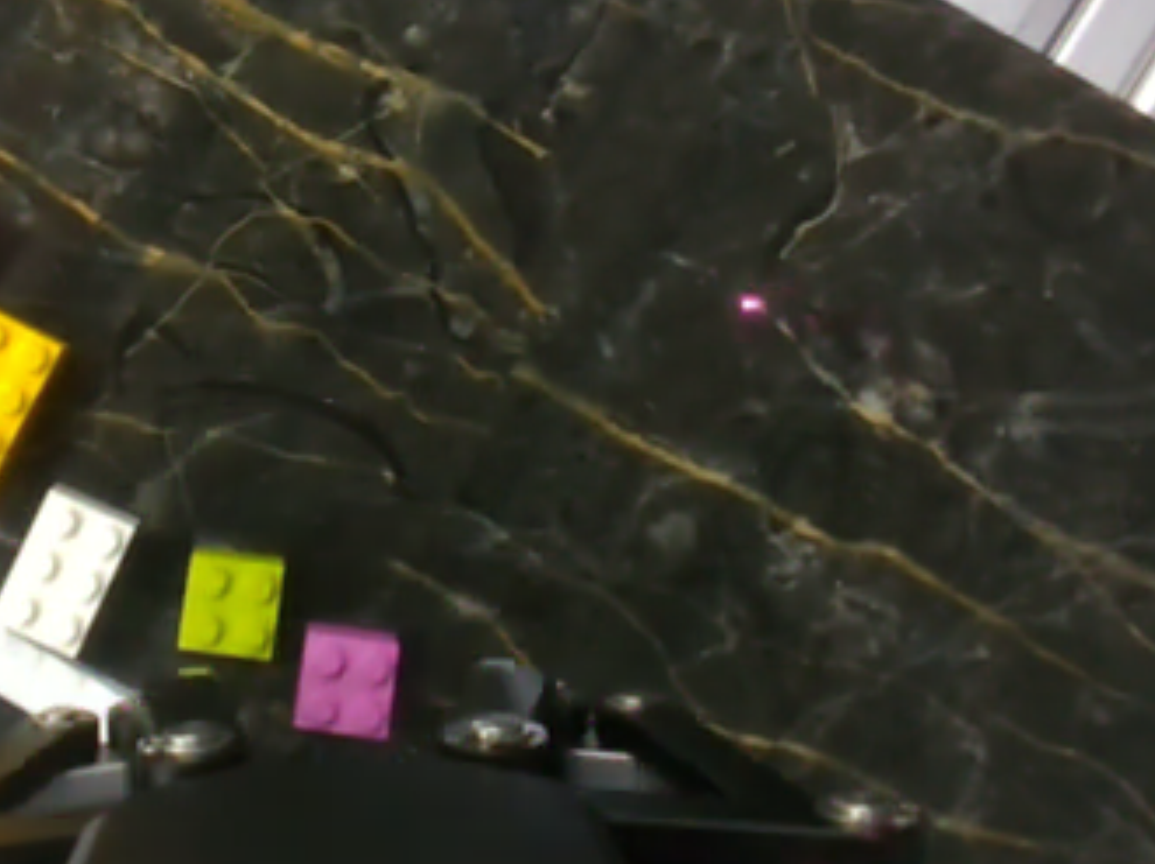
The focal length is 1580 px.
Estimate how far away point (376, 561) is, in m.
0.278
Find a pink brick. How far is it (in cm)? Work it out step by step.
Location: (348, 669)
Endpoints: (299, 675), (393, 687)
Apparent size = sqrt((393 - 299)^2 + (687 - 675)^2) = 95 px
Physical size: about 1.6 cm
Distance = focal length * physical size / apparent size = 1580 * 1.6 / 95 = 26.6 cm
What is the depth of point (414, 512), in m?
0.279
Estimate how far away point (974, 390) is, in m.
0.287
